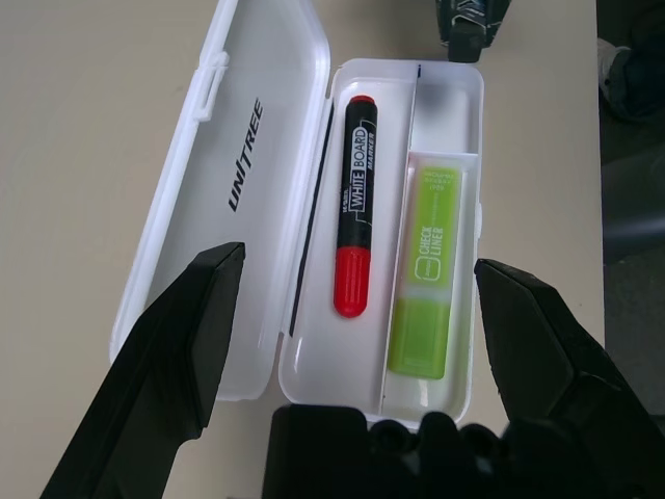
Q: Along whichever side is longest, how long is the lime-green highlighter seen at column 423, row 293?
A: ~10.8 cm
